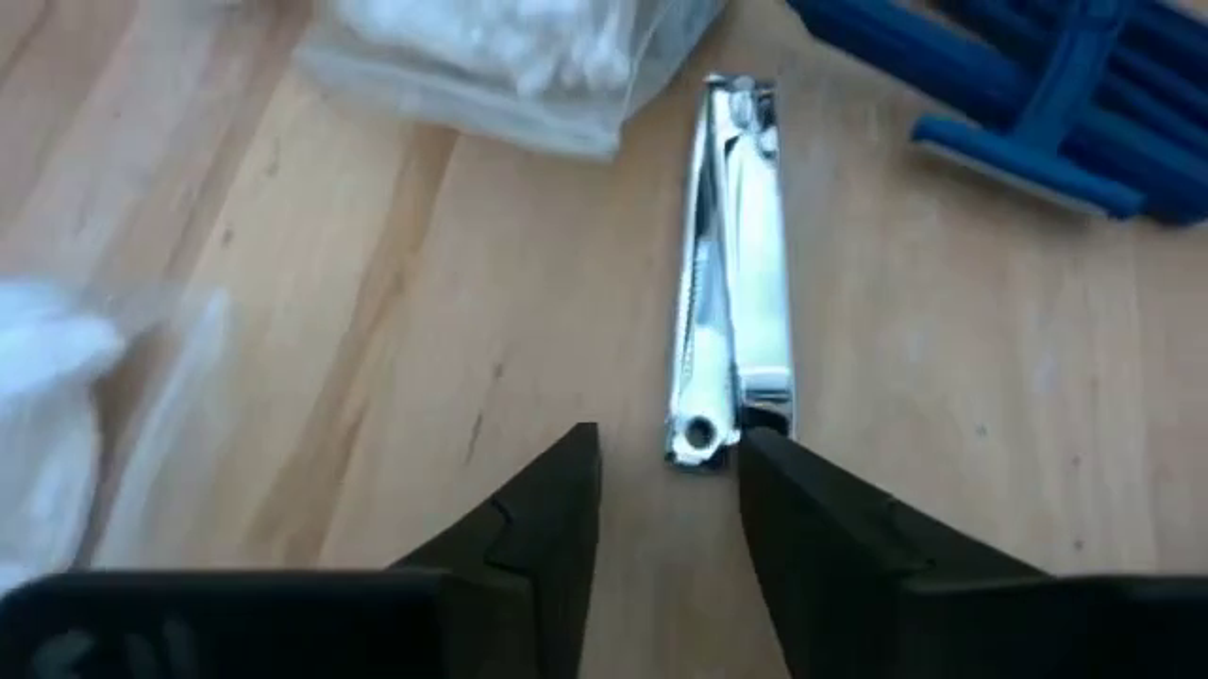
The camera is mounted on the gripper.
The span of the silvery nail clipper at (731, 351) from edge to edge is two centimetres.
